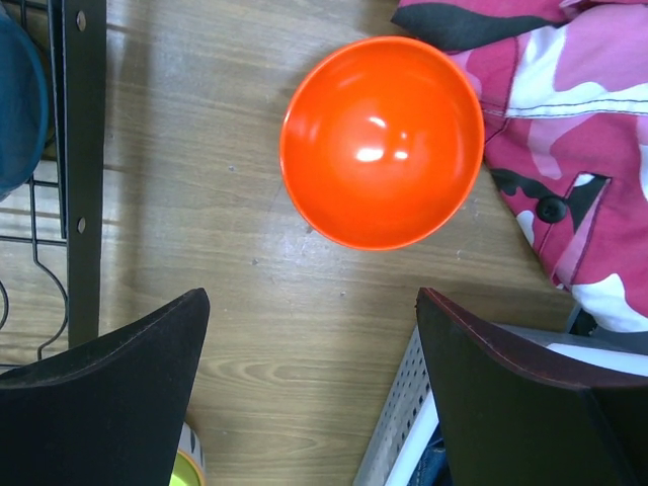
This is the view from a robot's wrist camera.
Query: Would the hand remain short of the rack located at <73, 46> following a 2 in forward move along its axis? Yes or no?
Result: yes
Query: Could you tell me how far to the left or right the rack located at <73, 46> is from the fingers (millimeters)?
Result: 102 to the left
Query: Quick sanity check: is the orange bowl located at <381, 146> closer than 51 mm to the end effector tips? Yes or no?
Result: no
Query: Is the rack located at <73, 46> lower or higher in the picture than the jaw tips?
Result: higher
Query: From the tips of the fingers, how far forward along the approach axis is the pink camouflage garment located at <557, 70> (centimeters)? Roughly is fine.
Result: 11
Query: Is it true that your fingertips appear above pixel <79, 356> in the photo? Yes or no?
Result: yes
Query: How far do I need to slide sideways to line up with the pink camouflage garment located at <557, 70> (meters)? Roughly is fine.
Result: 0.12 to the right
